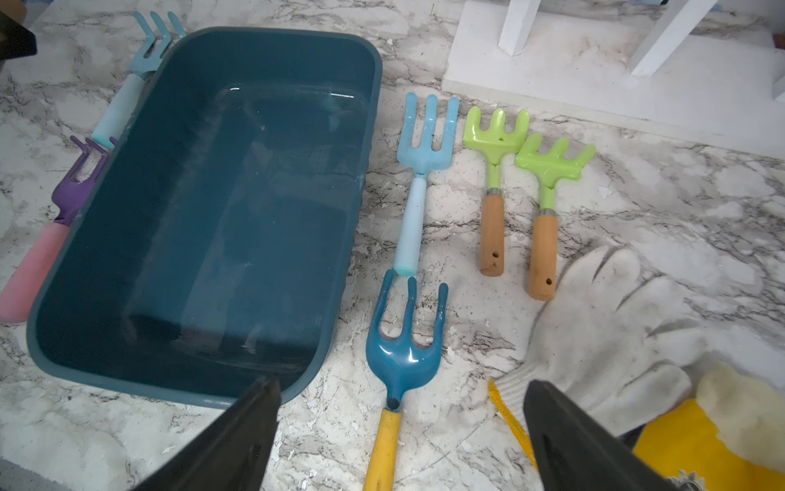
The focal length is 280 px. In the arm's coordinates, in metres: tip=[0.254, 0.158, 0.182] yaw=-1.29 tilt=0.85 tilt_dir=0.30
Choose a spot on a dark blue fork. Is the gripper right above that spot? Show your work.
Dark blue fork: at (399, 361)
Spot straight below the gripper: (400, 378)
Gap right in the picture: about -0.001 m
Gap up in the picture: about 0.013 m
Picture right, in the arm's axes = (cos(yaw), sin(yaw)) = (cos(-1.29), sin(-1.29)) = (0.277, -0.961)
Picture up, in the arm's axes = (-sin(yaw), cos(yaw)) = (0.961, 0.277)
Move = gap right * picture right + gap up * picture up = -0.001 * (0.277, -0.961) + 0.013 * (0.961, 0.277) = (0.012, 0.005) m
Target = tip + move = (0.254, 0.158) + (0.012, 0.005) = (0.266, 0.163) m
Distance to move = sqrt(0.012^2 + 0.005^2) = 0.013 m
Lined up (within 0.02 m)? 0.013 < 0.02, so yes
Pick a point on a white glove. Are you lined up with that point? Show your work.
White glove: at (607, 323)
Spot straight below the gripper: (400, 378)
Gap right in the picture: about 0.193 m
Gap up in the picture: about 0.043 m
Picture right, in the arm's axes = (cos(yaw), sin(yaw)) = (cos(-1.29), sin(-1.29)) = (0.277, -0.961)
Picture up, in the arm's axes = (-sin(yaw), cos(yaw)) = (0.961, 0.277)
Move = gap right * picture right + gap up * picture up = 0.193 * (0.277, -0.961) + 0.043 * (0.961, 0.277) = (0.095, -0.174) m
Target = tip + move = (0.254, 0.158) + (0.095, -0.174) = (0.349, -0.016) m
Distance to move = sqrt(0.095^2 + (-0.174)^2) = 0.198 m
Lined up (within 0.02 m)? 0.198 >= 0.02, so no
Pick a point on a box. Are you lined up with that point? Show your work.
Box: at (191, 213)
Spot straight below the gripper: (400, 378)
Gap right in the picture: about -0.237 m
Gap up in the picture: about 0.157 m
Picture right, in the arm's axes = (cos(yaw), sin(yaw)) = (cos(-1.29), sin(-1.29)) = (0.277, -0.961)
Picture up, in the arm's axes = (-sin(yaw), cos(yaw)) = (0.961, 0.277)
Move = gap right * picture right + gap up * picture up = -0.237 * (0.277, -0.961) + 0.157 * (0.961, 0.277) = (0.085, 0.271) m
Target = tip + move = (0.254, 0.158) + (0.085, 0.271) = (0.339, 0.429) m
Distance to move = sqrt(0.085^2 + 0.271^2) = 0.284 m
Lined up (within 0.02 m)? 0.284 >= 0.02, so no
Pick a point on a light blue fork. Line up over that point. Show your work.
Light blue fork: at (418, 178)
Spot straight below the gripper: (400, 378)
Gap right in the picture: about 0.021 m
Gap up in the picture: about 0.187 m
Picture right, in the arm's axes = (cos(yaw), sin(yaw)) = (cos(-1.29), sin(-1.29)) = (0.277, -0.961)
Picture up, in the arm's axes = (-sin(yaw), cos(yaw)) = (0.961, 0.277)
Move = gap right * picture right + gap up * picture up = 0.021 * (0.277, -0.961) + 0.187 * (0.961, 0.277) = (0.186, 0.032) m
Target = tip + move = (0.254, 0.158) + (0.186, 0.032) = (0.440, 0.190) m
Distance to move = sqrt(0.186^2 + 0.032^2) = 0.189 m
Already lined up (within 0.02 m)? 0.189 >= 0.02, so no
